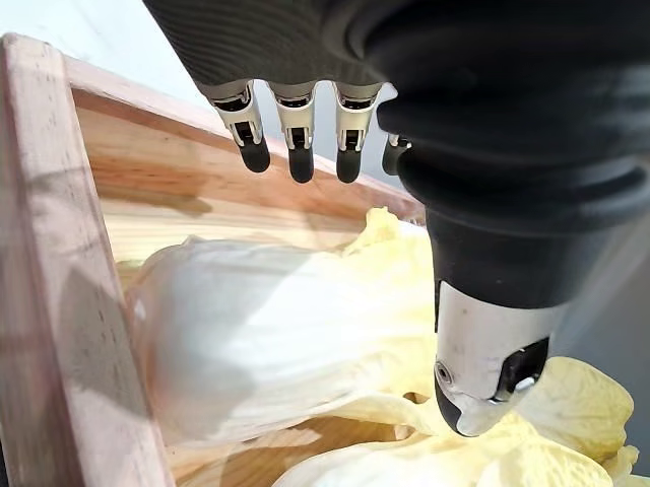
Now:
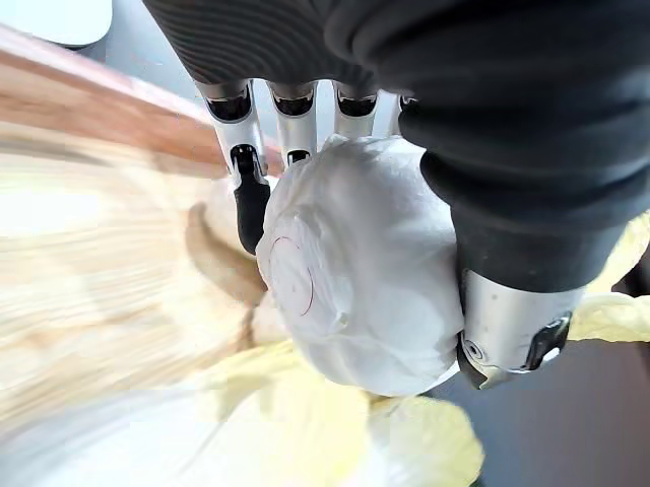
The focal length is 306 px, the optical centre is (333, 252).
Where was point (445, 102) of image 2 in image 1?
on the gripper
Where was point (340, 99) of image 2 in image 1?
on the gripper
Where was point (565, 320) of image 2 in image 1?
on the gripper
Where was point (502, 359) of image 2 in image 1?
on the gripper
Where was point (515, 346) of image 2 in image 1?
on the gripper
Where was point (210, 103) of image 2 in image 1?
on the gripper
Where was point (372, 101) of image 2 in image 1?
on the gripper
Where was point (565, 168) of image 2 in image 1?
on the gripper
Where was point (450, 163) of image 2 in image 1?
on the gripper
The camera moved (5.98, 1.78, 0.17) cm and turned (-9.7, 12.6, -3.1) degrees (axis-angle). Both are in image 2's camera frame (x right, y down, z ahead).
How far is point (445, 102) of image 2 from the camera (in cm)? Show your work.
Same point in image 1: it moves with the camera, so can't triangulate
Estimated depth ≈ 5.5 cm
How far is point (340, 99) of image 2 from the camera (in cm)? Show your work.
Same point in image 1: it moves with the camera, so can't triangulate
Estimated depth ≈ 13.7 cm
